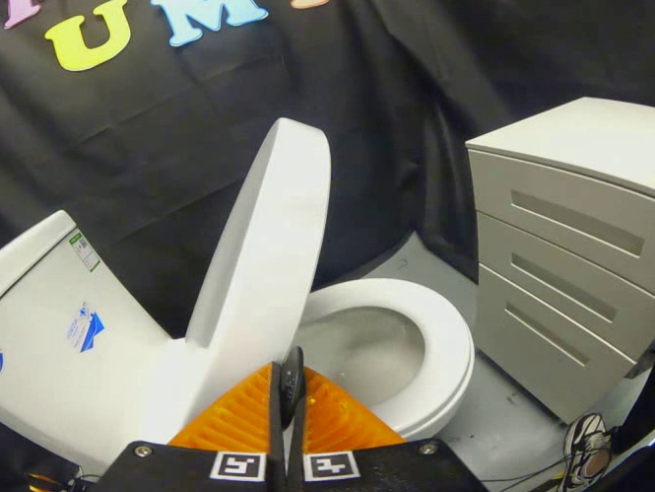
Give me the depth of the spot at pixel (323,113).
1064 mm.

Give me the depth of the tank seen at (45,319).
260 mm.

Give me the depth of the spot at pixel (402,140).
1200 mm.

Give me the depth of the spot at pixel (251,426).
94 mm.

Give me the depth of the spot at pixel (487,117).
910 mm.

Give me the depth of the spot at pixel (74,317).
311 mm.

